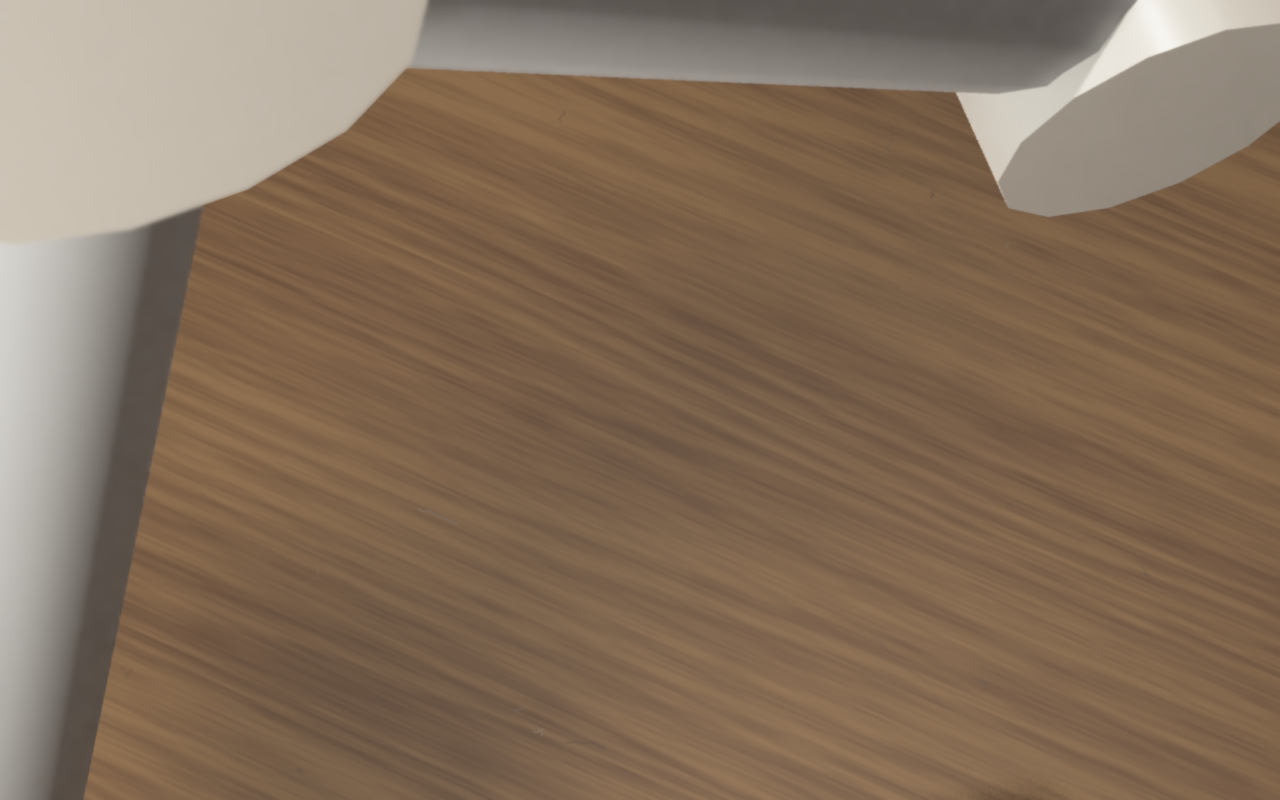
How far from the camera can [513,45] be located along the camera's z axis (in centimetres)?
38.3

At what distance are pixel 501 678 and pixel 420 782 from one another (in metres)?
0.033

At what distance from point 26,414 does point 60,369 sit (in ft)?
0.039

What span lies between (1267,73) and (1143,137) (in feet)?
0.068

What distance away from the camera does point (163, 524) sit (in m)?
0.890

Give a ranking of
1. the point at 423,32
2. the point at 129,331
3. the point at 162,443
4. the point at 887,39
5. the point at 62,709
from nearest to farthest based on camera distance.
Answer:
the point at 423,32
the point at 129,331
the point at 887,39
the point at 62,709
the point at 162,443

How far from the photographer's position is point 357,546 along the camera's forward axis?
0.888 meters

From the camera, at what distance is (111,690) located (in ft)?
2.869

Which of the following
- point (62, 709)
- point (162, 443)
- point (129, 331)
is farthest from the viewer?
point (162, 443)

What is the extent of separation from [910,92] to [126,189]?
0.610 metres

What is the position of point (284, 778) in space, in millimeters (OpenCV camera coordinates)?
(-88, 94, 866)

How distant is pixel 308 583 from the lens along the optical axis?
884 millimetres

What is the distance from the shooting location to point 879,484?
0.892m

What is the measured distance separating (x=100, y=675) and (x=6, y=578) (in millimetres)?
63

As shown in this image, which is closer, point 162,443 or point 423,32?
point 423,32

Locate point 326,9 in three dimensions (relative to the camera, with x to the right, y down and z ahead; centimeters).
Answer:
(-2.9, -3.6, 31.9)

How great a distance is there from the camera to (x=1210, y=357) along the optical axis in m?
0.904

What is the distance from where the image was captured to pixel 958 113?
0.929m

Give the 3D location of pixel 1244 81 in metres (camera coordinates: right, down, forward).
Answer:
(0.091, -0.048, 0.524)

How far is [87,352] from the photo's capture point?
15.32 inches

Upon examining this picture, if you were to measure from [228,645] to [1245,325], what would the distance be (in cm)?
27.4
